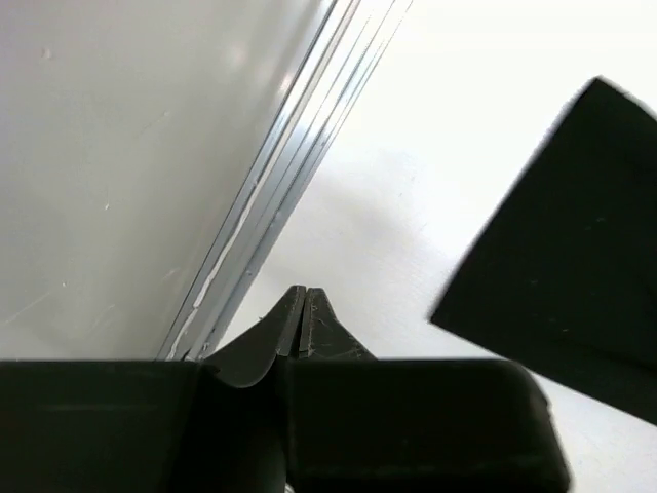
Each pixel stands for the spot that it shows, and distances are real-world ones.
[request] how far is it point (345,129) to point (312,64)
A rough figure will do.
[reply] 0.06 meters
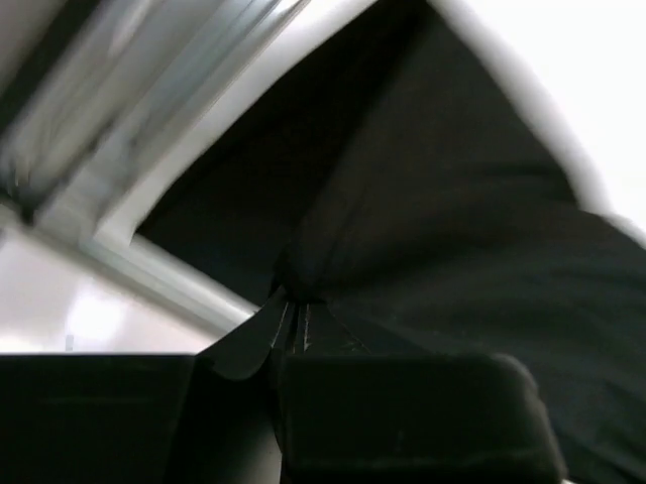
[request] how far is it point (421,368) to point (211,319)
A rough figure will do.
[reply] 0.29 meters
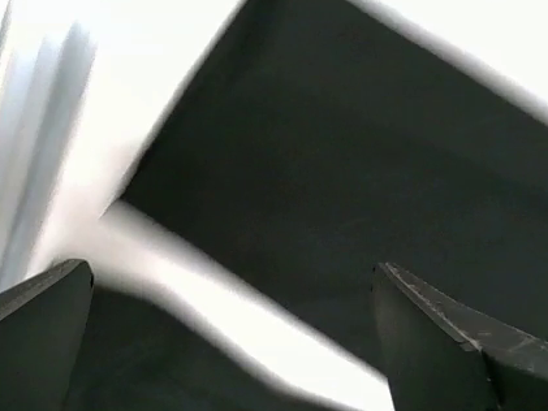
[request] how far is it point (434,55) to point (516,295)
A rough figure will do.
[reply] 0.16 meters
